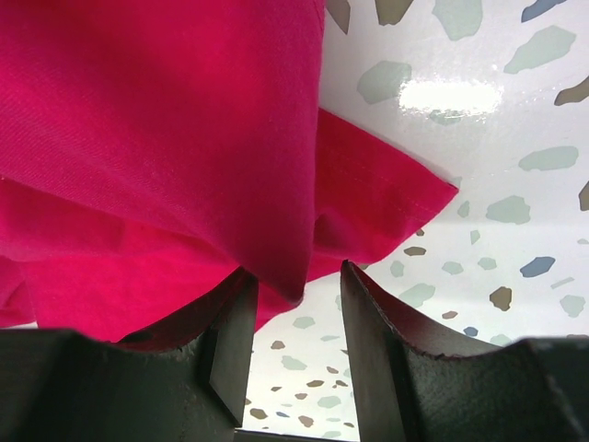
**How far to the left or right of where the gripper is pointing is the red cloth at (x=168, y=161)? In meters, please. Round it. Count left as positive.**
+0.04

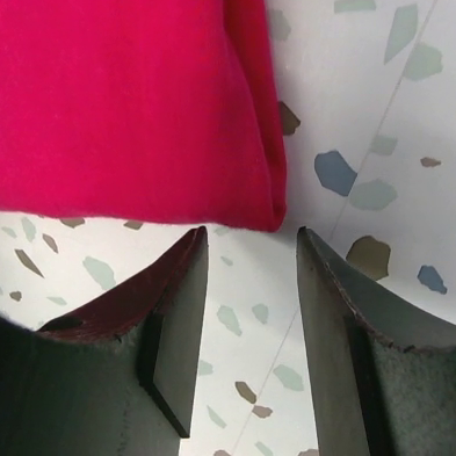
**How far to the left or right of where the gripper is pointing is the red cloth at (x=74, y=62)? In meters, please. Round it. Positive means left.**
+0.05

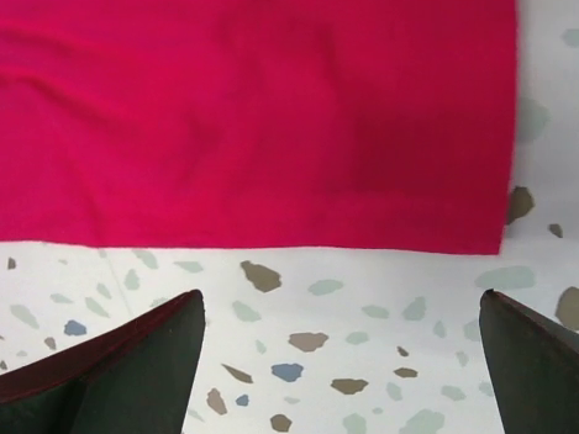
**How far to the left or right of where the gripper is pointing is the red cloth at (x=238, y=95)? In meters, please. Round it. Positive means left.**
+0.04

